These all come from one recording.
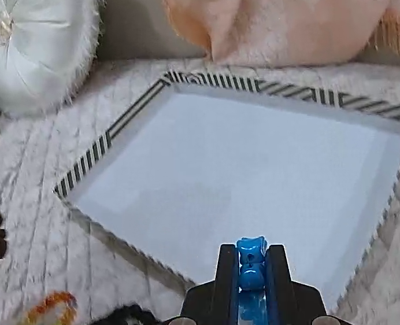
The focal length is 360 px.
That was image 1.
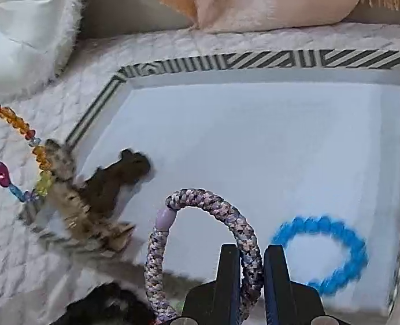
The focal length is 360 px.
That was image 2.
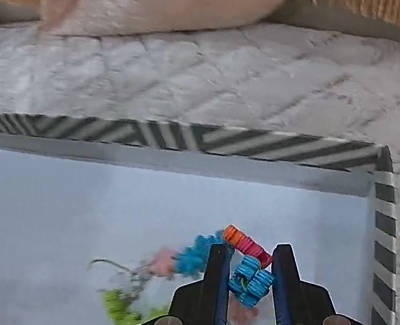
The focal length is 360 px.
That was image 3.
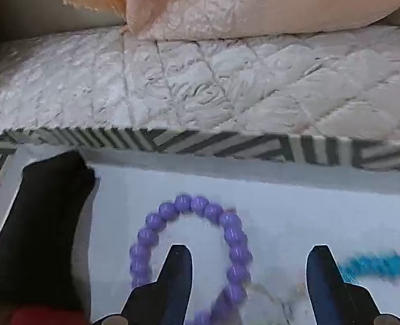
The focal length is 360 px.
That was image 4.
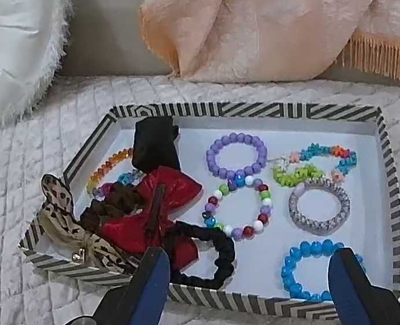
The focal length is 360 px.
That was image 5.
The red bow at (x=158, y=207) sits 31.8 cm from the camera.
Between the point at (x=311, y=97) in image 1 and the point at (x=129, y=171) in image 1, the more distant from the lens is the point at (x=129, y=171) in image 1.
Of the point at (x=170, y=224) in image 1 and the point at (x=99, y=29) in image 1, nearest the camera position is the point at (x=170, y=224) in image 1.
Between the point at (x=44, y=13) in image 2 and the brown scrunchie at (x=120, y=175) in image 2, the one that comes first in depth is the brown scrunchie at (x=120, y=175) in image 2.
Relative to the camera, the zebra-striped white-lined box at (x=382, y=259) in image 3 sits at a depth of 11.0 cm.
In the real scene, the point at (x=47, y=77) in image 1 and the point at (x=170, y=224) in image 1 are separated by 40.2 cm, point to point.
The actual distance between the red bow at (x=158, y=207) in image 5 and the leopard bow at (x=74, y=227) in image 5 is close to 8.6 cm.
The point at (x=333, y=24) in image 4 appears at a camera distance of 20.7 cm.
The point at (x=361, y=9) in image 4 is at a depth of 18.6 cm.
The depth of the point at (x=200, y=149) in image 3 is 16.2 cm.
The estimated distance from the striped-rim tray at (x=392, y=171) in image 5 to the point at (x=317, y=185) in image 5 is 7.4 cm.
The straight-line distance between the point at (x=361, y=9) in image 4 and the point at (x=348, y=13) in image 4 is 1.0 cm.
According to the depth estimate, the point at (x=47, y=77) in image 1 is 58.2 cm from the camera.
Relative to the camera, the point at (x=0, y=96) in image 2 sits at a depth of 63.8 cm.
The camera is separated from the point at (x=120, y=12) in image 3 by 25.1 cm.
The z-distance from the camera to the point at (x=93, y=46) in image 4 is 35.6 cm.
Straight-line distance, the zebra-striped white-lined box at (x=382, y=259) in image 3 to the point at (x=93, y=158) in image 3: 15.5 cm.
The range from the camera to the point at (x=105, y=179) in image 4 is 22.1 cm.
